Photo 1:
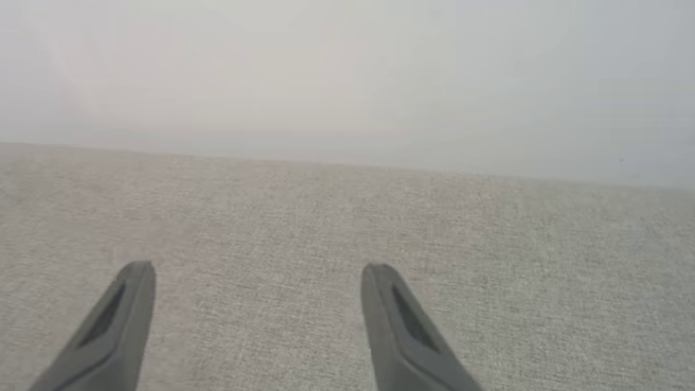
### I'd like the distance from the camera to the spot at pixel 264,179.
Approx. 32.9 centimetres.

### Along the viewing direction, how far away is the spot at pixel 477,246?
Approx. 26.7 centimetres.

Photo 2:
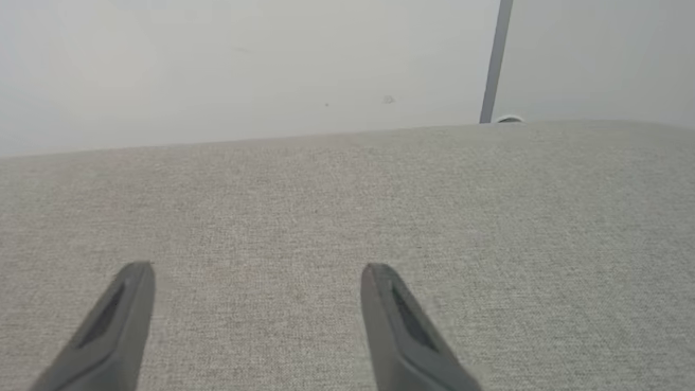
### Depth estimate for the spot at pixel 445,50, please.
Approx. 55.1 centimetres.

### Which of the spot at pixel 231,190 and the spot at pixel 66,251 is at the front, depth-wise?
The spot at pixel 66,251.

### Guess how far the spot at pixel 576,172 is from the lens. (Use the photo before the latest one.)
Approx. 49.9 centimetres.

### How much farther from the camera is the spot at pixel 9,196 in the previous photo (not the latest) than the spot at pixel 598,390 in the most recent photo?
10.2 centimetres.

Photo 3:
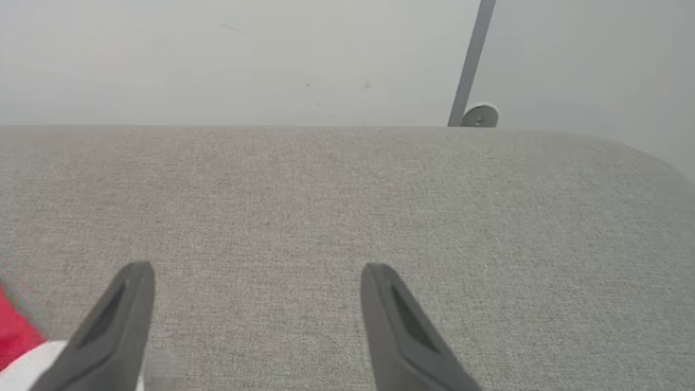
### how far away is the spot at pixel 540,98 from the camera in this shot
Approx. 68.2 centimetres.

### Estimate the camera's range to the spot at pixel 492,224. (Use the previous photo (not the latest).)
Approx. 29.1 centimetres.

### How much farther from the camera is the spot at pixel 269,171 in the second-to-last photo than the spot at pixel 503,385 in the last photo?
7.8 centimetres.

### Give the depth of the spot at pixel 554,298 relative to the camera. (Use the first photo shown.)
Approx. 23.8 centimetres.

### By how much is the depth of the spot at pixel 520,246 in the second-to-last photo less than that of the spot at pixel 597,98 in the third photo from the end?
18.6 centimetres.

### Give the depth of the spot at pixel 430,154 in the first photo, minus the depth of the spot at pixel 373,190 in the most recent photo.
15.5 centimetres.

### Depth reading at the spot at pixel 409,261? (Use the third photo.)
Approx. 30.7 centimetres.

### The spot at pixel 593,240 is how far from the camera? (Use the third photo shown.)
Approx. 34.9 centimetres.

